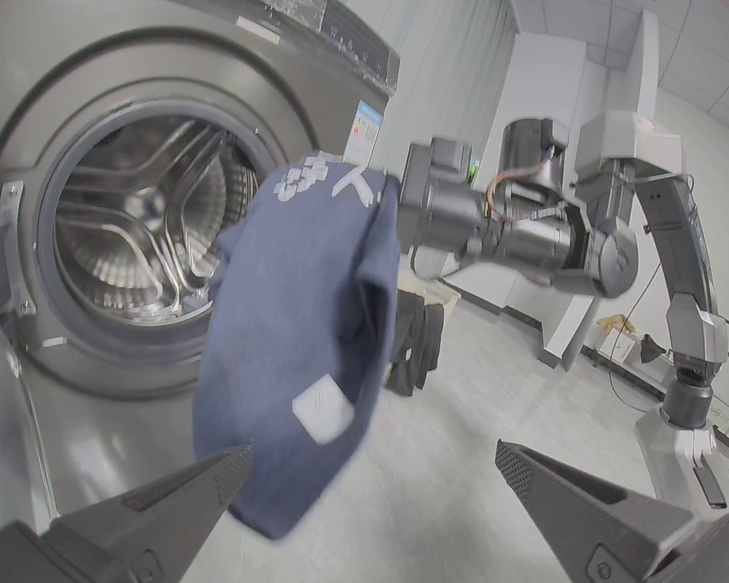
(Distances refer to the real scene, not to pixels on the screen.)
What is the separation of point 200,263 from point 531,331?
2607mm

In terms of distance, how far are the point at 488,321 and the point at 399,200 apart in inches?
85.16

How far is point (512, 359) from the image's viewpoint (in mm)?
1429

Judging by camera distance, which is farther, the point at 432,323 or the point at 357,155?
the point at 432,323

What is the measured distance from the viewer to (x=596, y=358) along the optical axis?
6.060 feet

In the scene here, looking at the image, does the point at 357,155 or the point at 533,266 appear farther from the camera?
the point at 357,155

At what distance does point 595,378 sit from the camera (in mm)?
1569

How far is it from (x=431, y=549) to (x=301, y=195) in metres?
0.65

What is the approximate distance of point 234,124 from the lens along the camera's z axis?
0.26 m

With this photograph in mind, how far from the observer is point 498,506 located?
19.40 inches

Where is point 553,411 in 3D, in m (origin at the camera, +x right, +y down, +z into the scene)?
(0.913, 0.558, 0.993)

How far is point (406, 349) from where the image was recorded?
755 mm

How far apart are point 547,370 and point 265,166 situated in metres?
1.89

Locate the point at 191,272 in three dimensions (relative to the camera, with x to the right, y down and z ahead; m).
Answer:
(-0.412, -0.053, 0.558)

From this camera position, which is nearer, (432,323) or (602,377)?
(432,323)

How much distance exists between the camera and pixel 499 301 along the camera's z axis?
2.34 m

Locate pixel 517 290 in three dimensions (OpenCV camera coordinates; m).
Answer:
(1.525, -0.035, 2.382)

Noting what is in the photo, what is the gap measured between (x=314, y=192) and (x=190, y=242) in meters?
0.52

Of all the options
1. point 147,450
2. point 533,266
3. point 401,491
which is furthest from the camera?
point 401,491

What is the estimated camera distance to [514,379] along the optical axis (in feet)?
3.94

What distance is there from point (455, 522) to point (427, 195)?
2.204 feet

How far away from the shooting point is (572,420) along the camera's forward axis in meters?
0.95

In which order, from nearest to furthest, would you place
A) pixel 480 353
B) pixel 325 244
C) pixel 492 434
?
pixel 325 244 < pixel 492 434 < pixel 480 353
